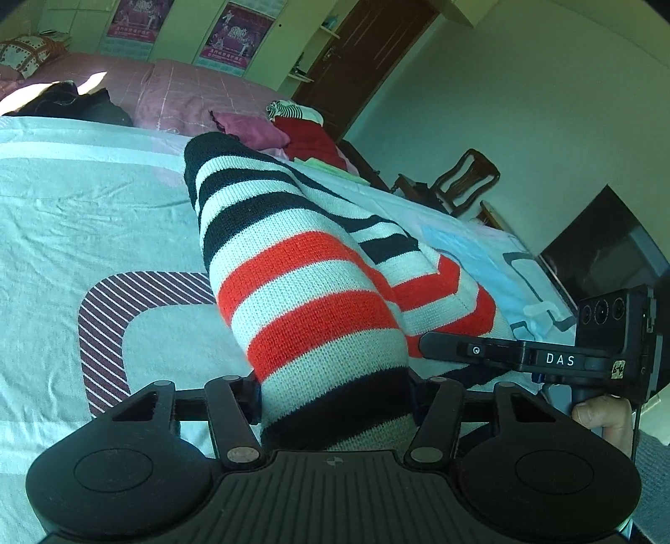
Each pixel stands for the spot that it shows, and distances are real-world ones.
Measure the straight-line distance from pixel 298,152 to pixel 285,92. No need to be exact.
Estimated: 77 inches.
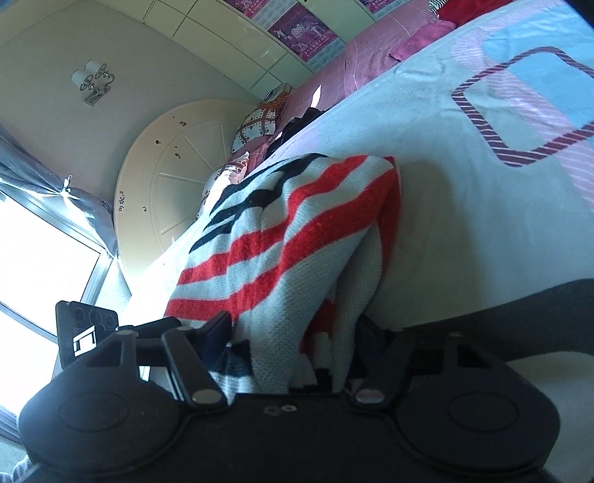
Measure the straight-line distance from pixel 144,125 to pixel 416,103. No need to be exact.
Estimated: 73 inches.
